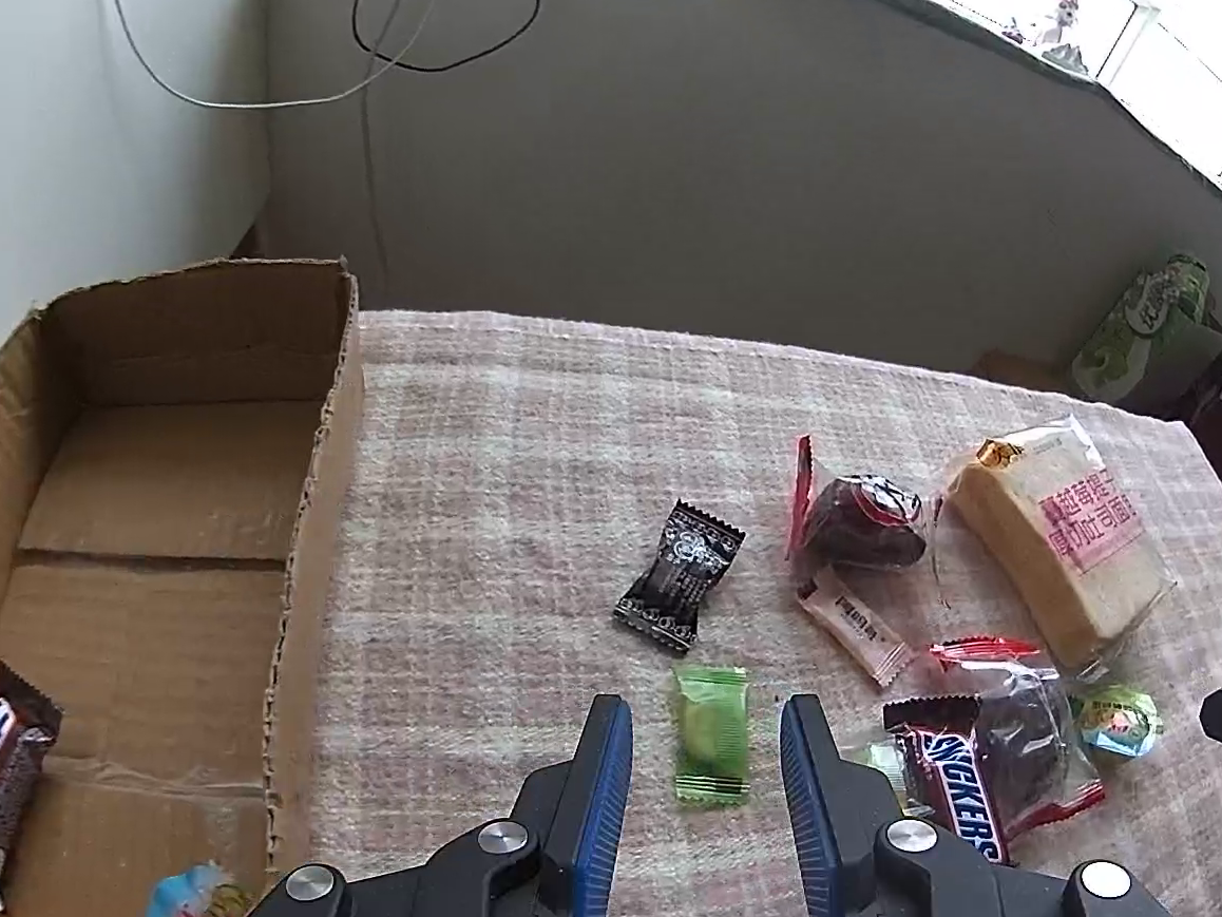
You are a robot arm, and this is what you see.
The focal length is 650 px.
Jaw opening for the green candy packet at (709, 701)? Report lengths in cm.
2.2 centimetres
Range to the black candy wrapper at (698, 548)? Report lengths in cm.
23.1 centimetres
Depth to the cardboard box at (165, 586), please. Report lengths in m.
0.166 metres
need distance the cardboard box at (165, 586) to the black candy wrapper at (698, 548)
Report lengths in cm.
19.5 centimetres
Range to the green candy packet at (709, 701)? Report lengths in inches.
8.1 inches
